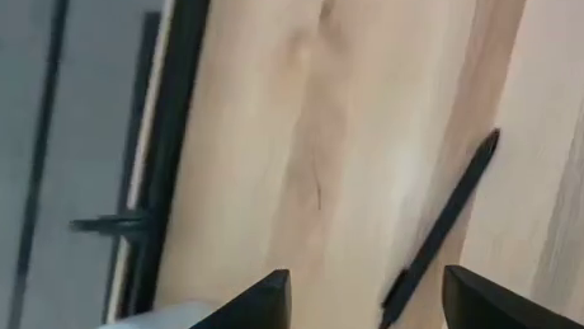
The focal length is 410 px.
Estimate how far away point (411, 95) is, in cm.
26.6
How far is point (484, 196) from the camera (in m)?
0.251
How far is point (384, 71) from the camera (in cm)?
27.3
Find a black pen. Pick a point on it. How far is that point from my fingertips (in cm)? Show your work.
Where the fingertips would meet: pixel (364, 285), depth ~ 11.0 cm
Black pen: pixel (408, 280), depth ~ 26.5 cm
Ahead = object depth - fingertip depth = 26.5 - 11.0 = 15.5 cm
Right of the fingertips ~ 4.2 cm
Down from the fingertips ~ 2.4 cm
Straight-line distance = sqrt(ahead**2 + right**2 + down**2) = sqrt(15.5**2 + 4.2**2 + 2.4**2) = 16.2 cm
